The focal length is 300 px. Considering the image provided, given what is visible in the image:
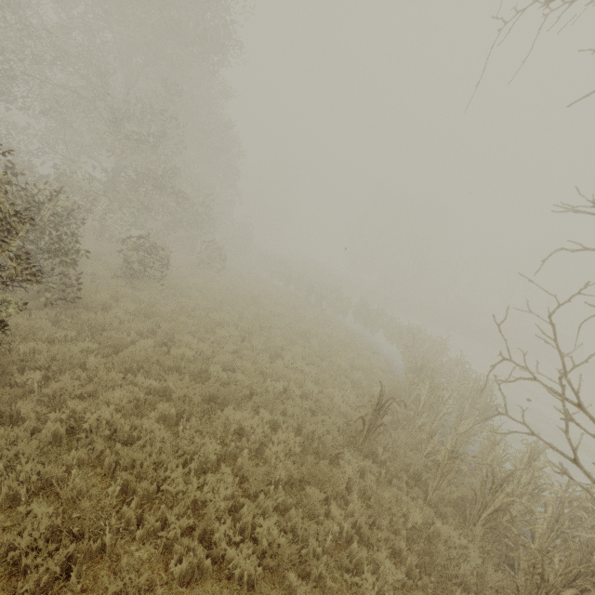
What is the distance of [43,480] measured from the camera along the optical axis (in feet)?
14.1

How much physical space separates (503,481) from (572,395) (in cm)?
2566

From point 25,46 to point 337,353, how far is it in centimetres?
1988

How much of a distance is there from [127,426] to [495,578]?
6.71 metres

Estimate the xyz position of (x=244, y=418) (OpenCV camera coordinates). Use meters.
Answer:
(-1.19, 2.74, 6.73)

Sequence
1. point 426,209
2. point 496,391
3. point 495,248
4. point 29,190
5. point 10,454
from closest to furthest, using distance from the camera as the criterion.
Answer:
point 10,454
point 29,190
point 496,391
point 426,209
point 495,248

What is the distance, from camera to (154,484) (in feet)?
15.1

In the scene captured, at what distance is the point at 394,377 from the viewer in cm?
1251

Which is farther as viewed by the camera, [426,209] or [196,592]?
[426,209]

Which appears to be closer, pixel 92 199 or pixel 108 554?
pixel 108 554

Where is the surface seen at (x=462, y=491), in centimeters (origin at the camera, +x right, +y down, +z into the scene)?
(367, 431, 662)

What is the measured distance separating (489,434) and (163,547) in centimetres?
782

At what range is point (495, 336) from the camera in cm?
3306

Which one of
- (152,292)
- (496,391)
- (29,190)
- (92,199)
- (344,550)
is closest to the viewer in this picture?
(344,550)

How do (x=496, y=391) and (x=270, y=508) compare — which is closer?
(x=270, y=508)

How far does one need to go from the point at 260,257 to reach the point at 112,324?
22979 millimetres

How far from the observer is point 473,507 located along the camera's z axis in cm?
650

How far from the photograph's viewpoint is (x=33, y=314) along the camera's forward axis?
8.29m

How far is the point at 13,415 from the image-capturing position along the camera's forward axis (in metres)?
5.14

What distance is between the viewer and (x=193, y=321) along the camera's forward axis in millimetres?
11484

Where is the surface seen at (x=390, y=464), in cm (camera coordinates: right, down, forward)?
(215, 389, 693)

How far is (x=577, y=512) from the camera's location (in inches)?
235
